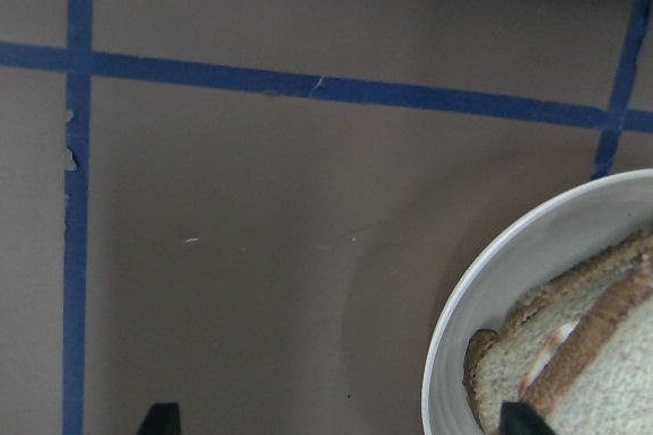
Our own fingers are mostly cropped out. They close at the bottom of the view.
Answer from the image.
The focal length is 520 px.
> Tell me the gap between the fingertips and the bread. Give it in mm. A rough figure will do. Return JSON.
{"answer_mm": 127}
